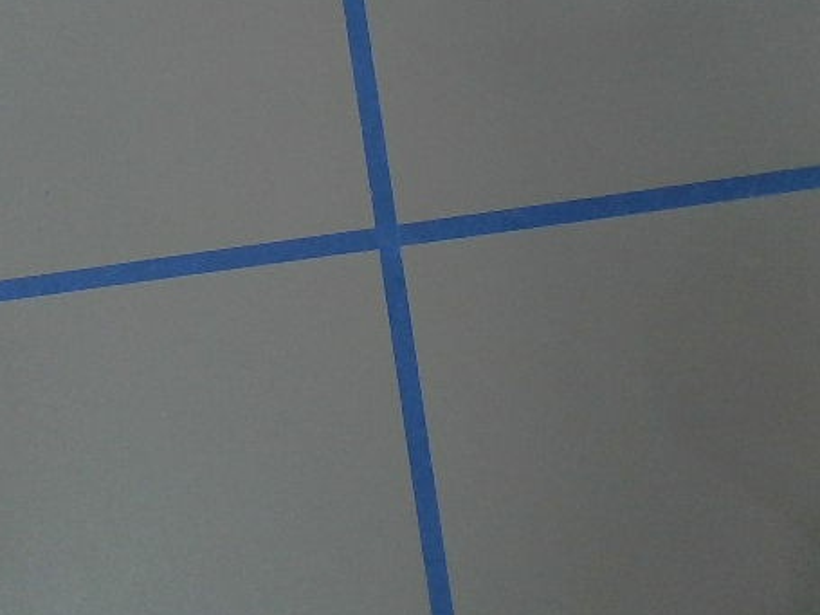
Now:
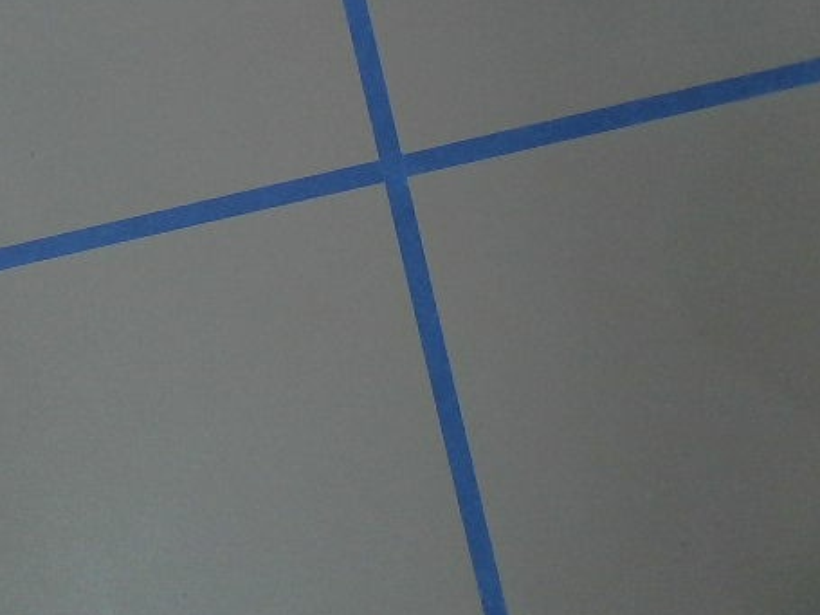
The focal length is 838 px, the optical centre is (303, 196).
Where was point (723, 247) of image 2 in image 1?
[698, 341]
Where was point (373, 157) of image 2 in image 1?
[370, 225]
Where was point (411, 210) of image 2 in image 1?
[402, 278]
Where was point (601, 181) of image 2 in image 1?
[585, 267]
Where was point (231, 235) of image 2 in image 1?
[228, 287]
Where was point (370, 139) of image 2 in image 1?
[368, 207]
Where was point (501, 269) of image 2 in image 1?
[484, 343]
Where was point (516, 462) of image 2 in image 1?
[483, 531]
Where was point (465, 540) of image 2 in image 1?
[428, 603]
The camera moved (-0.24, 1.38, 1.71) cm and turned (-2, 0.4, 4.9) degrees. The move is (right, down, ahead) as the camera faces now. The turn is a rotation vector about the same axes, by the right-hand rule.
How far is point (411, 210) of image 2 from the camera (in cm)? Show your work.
In image 1: (402, 278)
Lens distortion: small
Without the rotation = (402, 278) rotated by (2, -0.4, -4.9) degrees = (401, 240)
Disparity in y = 240 − 210 = 30 px
Pixels from centre = 240 − 196 = 44 px
Depth = (focal length × move down − pixels from centre × move ahead) ÷ disparity = (838 × 1.38 − 44 × 1.71) ÷ 30 = (1156.44 − 75.24) ÷ 30 = 1081.2 ÷ 30 = 36.0 cm
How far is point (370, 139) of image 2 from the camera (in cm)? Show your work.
In image 1: (368, 207)
Lens distortion: small
Without the rotation = (368, 207) rotated by (2, -0.4, -4.9) degrees = (362, 172)
Disparity in y = 172 − 139 = 33 px
Pixels from centre = 172 − 196 = -24 px
Depth = (focal length × move down − pixels from centre × move ahead) ÷ disparity = (838 × 1.38 − (-24) × 1.71) ÷ 33 = (1156.44 − (-41.04)) ÷ 33 = 1197.48 ÷ 33 = 36.3 cm
